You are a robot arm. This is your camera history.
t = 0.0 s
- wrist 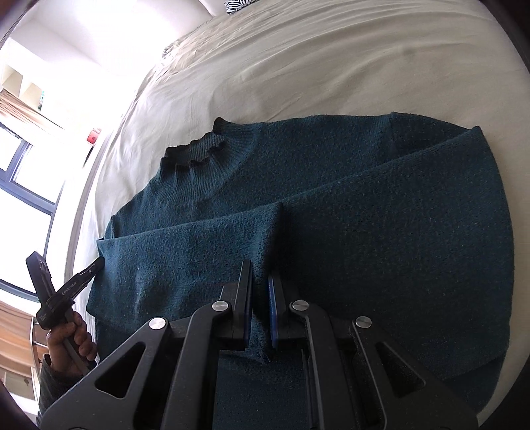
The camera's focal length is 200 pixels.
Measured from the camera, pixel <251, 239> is 140 mm away.
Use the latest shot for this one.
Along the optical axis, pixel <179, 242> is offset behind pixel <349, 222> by 68 mm.
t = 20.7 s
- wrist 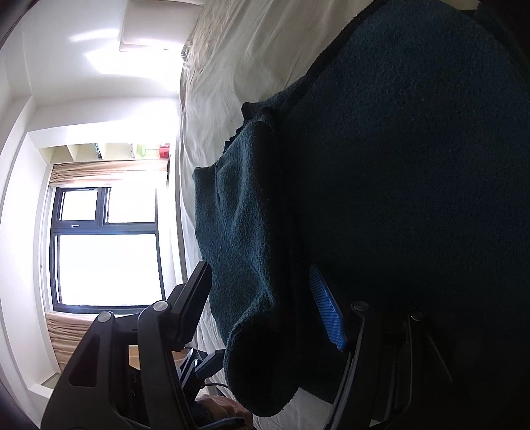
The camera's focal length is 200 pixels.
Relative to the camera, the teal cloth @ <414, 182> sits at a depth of 90 mm.
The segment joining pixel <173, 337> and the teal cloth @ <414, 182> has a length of 137 mm.
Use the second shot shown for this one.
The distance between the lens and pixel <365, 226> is 121 mm.
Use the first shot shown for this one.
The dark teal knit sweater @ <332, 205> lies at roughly 121 mm from the camera.
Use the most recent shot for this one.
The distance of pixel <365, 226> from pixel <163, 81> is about 2335 mm.
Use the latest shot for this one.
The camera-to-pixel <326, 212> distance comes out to 147 mm.
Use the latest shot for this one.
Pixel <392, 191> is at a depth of 103 mm.
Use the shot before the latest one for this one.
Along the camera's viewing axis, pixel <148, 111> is 467 mm out.
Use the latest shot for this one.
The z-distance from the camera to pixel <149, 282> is 2364 mm.
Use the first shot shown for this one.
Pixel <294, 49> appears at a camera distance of 214 mm.
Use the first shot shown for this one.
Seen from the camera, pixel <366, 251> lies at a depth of 103 mm.
